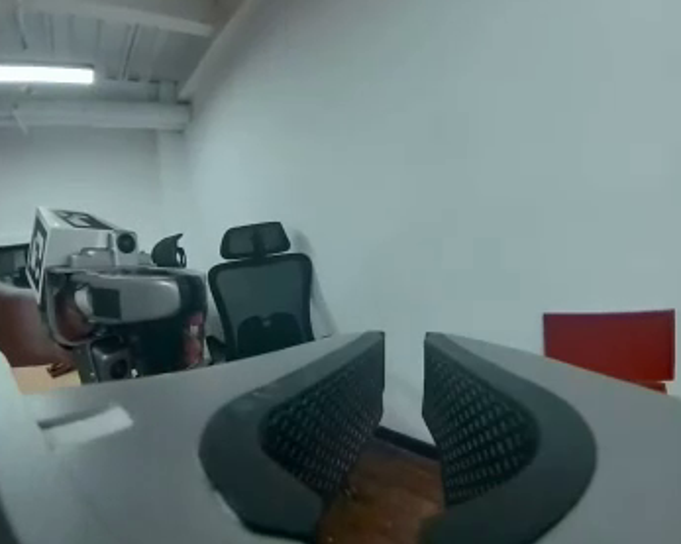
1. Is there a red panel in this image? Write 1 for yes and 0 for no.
1
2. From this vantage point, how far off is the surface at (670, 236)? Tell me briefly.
It's about 352mm away.
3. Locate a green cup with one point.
I can't see the green cup here.
